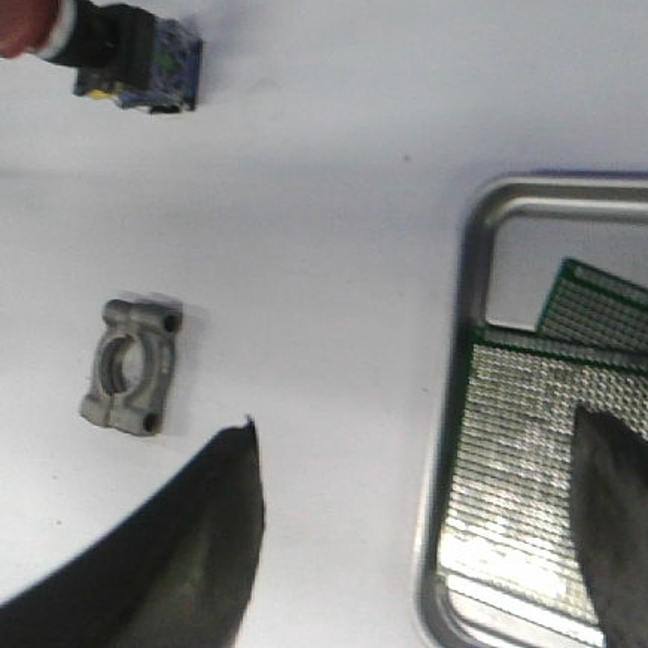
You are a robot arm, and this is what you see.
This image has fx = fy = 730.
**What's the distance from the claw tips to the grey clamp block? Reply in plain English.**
roughly 21.7 centimeters

